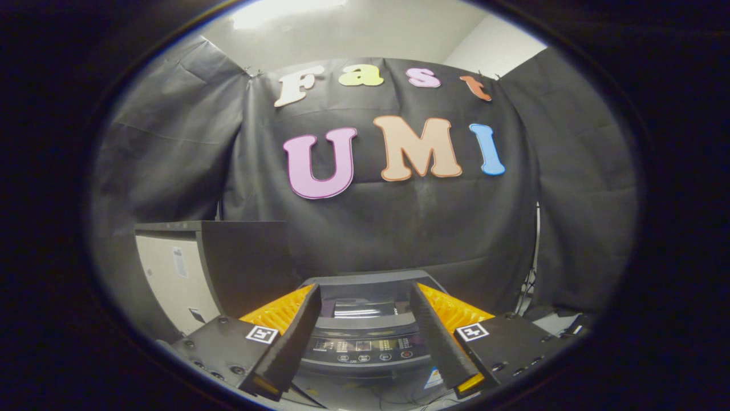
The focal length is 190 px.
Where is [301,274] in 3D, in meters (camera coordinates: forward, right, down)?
(0.577, -0.233, 0.240)

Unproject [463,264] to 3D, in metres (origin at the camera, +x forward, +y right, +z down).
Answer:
(0.576, 0.329, 0.208)

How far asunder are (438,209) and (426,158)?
195mm

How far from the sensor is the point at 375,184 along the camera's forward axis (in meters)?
0.574

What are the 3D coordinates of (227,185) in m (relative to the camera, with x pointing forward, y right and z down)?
(0.548, -0.533, -0.117)

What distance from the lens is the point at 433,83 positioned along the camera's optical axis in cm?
59.9

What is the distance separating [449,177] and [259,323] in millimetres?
641

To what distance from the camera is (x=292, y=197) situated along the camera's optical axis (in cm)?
57.8

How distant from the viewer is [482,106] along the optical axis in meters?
0.597

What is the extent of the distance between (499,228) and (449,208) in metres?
0.237

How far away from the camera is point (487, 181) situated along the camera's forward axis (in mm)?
584

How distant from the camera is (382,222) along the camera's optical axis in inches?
22.70

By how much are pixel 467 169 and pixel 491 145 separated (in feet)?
0.641

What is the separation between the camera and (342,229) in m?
0.576

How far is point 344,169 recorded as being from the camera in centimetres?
56.8

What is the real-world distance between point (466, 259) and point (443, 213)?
0.692ft

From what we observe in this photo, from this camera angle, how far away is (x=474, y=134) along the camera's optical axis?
1.934ft

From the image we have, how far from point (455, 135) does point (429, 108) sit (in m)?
0.162
